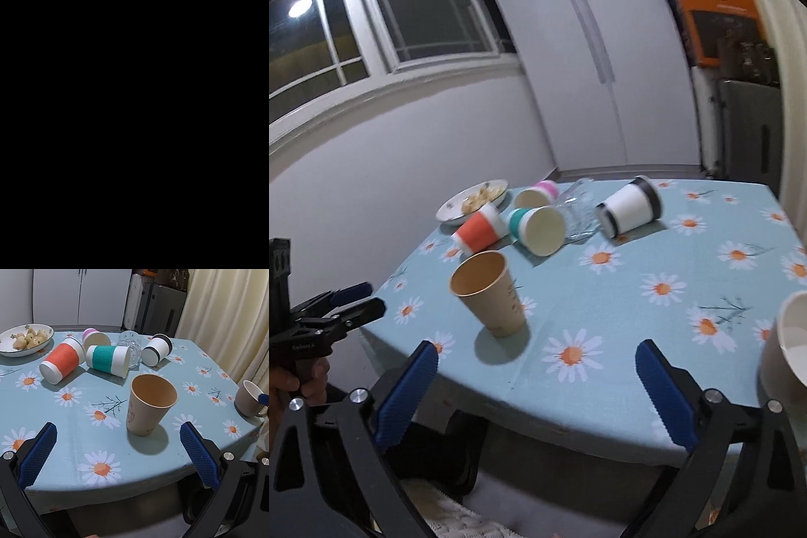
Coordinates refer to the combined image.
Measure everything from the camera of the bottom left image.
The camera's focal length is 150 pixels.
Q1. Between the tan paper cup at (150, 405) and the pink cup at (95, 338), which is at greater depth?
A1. the pink cup

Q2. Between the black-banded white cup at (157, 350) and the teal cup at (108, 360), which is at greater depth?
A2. the black-banded white cup

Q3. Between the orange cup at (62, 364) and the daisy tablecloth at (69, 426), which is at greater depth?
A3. the orange cup

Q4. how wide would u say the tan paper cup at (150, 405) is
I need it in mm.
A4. approximately 58 mm

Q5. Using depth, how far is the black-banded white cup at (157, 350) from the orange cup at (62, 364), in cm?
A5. approximately 24.2 cm

